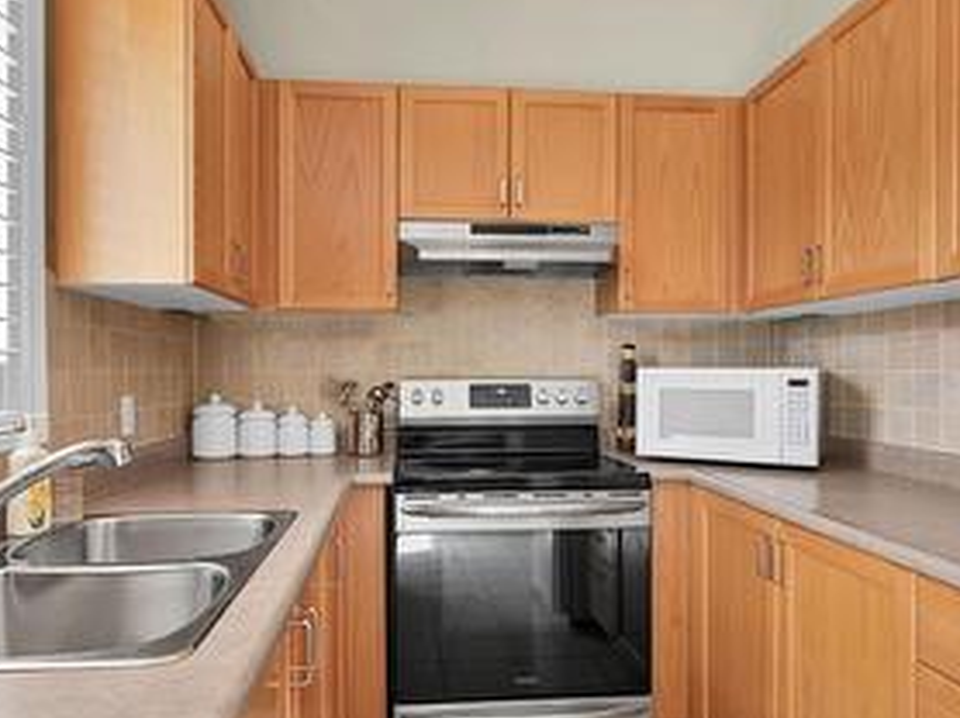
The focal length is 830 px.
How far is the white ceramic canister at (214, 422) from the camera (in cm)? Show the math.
Edge pixels: (214, 392), (214, 461)
Real span ≈ 22.4 cm
Apparent span = 461 − 392 = 69 px
Depth = focal length × real span / apparent span = 830 × 22.4 / 69 = 269.4 cm
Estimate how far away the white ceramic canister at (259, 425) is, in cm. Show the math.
Edge pixels: (257, 400), (257, 458)
Real span ≈ 19.3 cm
Apparent span = 458 − 400 = 58 px
Depth = focal length × real span / apparent span = 830 × 19.3 / 58 = 276.2 cm
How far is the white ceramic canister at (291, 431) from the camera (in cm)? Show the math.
Edge pixels: (293, 406), (293, 457)
Real span ≈ 17.3 cm
Apparent span = 457 − 406 = 51 px
Depth = focal length × real span / apparent span = 830 × 17.3 / 51 = 281.5 cm
